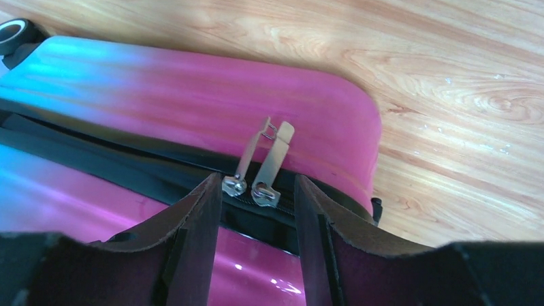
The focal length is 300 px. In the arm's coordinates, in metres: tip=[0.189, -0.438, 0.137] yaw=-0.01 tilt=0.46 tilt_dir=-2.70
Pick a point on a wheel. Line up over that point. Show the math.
Wheel: at (16, 33)
Spot straight below the gripper: (331, 28)
Error right in the image ≈ -0.346 m
Error up in the image ≈ -0.100 m
Image right, in the arm's axes = (cos(yaw), sin(yaw)) = (cos(-0.01), sin(-0.01)) = (1.000, -0.010)
Image up, in the arm's axes = (-sin(yaw), cos(yaw)) = (0.010, 1.000)
Move = error right × image right + error up × image up = -0.346 × (1.000, -0.010) + (-0.100) × (0.010, 1.000) = (-0.347, -0.097) m
New position = tip + move = (0.189, -0.438) + (-0.347, -0.097) = (-0.158, -0.535) m
Distance to move = √((-0.347)² + (-0.097)²) = 0.360 m
Lined up to begin with (within 0.02 m)? 0.360 ≥ 0.02, so no
